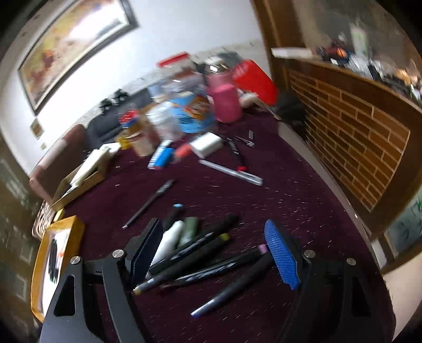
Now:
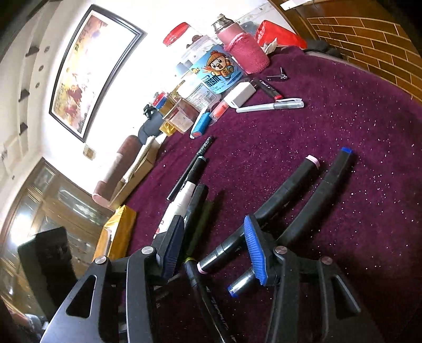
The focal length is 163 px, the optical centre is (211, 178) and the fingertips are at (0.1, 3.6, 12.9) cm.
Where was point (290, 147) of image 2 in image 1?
[242, 218]
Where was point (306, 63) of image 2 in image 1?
[275, 143]
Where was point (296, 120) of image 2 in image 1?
[251, 196]
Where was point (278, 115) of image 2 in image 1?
[237, 185]
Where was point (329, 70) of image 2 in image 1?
[292, 161]
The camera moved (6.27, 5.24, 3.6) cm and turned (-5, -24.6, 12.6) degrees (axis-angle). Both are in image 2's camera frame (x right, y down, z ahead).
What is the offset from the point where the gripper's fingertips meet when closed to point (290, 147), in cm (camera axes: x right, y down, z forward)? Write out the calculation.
In image 1: (242, 218)
Lens distortion: too large to triangulate
Estimated depth ≈ 15.7 cm
Right of the camera ≈ 8.4 cm
Down from the camera ≈ -3.3 cm
From the fingertips = (right, down, depth) − fingertips = (8.4, -3.3, 15.7) − (0.1, 3.6, 12.9) = (8.3, -6.9, 2.8) cm
Between the fingers? no
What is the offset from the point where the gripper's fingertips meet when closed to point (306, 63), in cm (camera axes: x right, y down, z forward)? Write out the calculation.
In image 1: (275, 143)
Lens distortion: too large to triangulate
Estimated depth ≈ 17.1 cm
Right of the camera ≈ 14.6 cm
Down from the camera ≈ -17.8 cm
From the fingertips = (right, down, depth) − fingertips = (14.6, -17.8, 17.1) − (0.1, 3.6, 12.9) = (14.5, -21.4, 4.2) cm
Between the fingers? no
